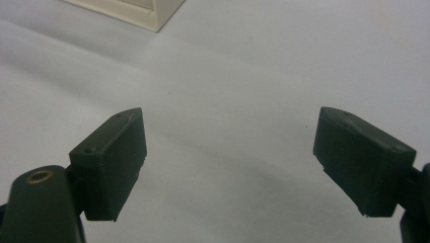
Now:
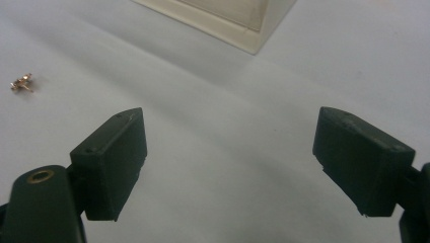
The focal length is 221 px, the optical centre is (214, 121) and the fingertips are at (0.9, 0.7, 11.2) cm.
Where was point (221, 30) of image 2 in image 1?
[127, 14]
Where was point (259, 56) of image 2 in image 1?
[161, 33]
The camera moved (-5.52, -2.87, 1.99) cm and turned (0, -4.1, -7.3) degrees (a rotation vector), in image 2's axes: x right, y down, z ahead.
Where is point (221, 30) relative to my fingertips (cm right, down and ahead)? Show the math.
Match in image 1: (127, 14)
Lens distortion: small
With the camera's turn undone = (127, 14) rotated by (0, 4.1, 7.3) degrees = (159, 7)
Disparity in x = 159 - 221 = -62 px
Pixels from centre = 159 - 214 = -55 px
Depth = (focal length · move right - pixels from centre · move ahead) / disparity = (221 · (-5.52) - (-55) · 1.99) / (-62) = (-1219.92 - (-109.45)) / (-62) = -1110.47 / (-62) = 17.9 cm
Right of the camera = (x - centre x) · depth / focal length = (221 - 214) · 17.9 / 221 = 0.6 cm
Down from the camera = (y - centre y) · depth / focal length = (30 - 121) · 17.9 / 221 = -7.4 cm
Offset = (right, down, depth) - fingertips = (0.6, -7.4, 17.9) - (0.9, 0.7, 11.2) = (-0.3, -8.1, 6.7) cm
Between the fingers? no
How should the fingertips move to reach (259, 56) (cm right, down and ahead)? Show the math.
Match in image 1: (161, 33)
Lens distortion: small
With the camera's turn undone = (161, 33) rotated by (0, 4.1, 7.3) degrees = (189, 29)
Disparity in x = 189 - 259 = -70 px
Pixels from centre = 189 - 214 = -25 px
Depth = (focal length · move right - pixels from centre · move ahead) / disparity = (221 · (-5.52) - (-25) · 1.99) / (-70) = (-1219.92 - (-49.75)) / (-70) = -1170.17 / (-70) = 16.7 cm
Right of the camera = (x - centre x) · depth / focal length = (259 - 214) · 16.7 / 221 = 3.4 cm
Down from the camera = (y - centre y) · depth / focal length = (56 - 121) · 16.7 / 221 = -4.9 cm
Offset = (right, down, depth) - fingertips = (3.4, -4.9, 16.7) - (0.9, 0.7, 11.2) = (2.5, -5.6, 5.5) cm
Between the fingers? no
